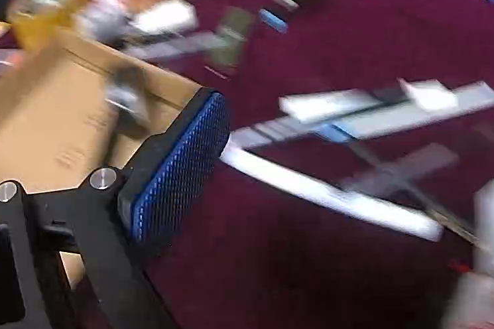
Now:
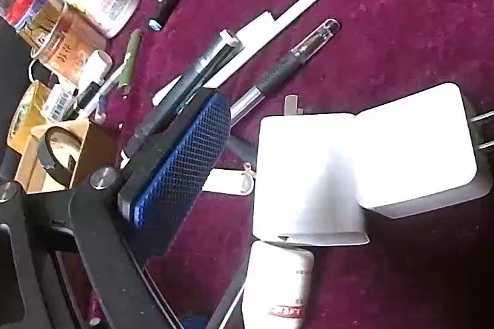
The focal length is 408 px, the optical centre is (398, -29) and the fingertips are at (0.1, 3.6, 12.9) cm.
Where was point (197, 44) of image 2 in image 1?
[341, 73]
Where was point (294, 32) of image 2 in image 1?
[476, 118]
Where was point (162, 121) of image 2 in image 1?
[303, 135]
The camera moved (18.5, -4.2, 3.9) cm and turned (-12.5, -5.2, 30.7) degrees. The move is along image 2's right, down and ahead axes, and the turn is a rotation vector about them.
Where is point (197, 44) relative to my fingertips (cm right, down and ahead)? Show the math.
In image 1: (341, 73)
Lens distortion: too large to triangulate
Depth ~ 31.4 cm
Right of the camera ~ -17.2 cm
Down from the camera ~ 6.2 cm
From the fingertips = (right, down, depth) - fingertips = (-17.2, 6.2, 31.4) - (0.1, 3.6, 12.9) = (-17.3, 2.6, 18.5) cm
Would closing now pinch that exact spot? no
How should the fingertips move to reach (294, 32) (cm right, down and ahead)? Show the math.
In image 1: (476, 118)
Lens distortion: noticeable, but triangulation still works here
Corrected for the turn = (476, 118) rotated by (12.5, 5.2, -30.7) degrees = (551, -38)
Parallax in x = 551 - 294 = 257 px
Pixels from centre = 551 - 398 = 153 px
Depth = (focal length * move right - pixels from centre * move ahead) / parallax = (408 * 18.5 - 153 * 3.9) / 257 = (7548 - 596.7) / 257 = 6951.3 / 257 = 27.0 cm
Right of the camera ~ -7.1 cm
Down from the camera ~ 4.1 cm
From the fingertips = (right, down, depth) - fingertips = (-7.1, 4.1, 27.0) - (0.1, 3.6, 12.9) = (-7.2, 0.5, 14.1) cm
Would closing now pinch that exact spot? no
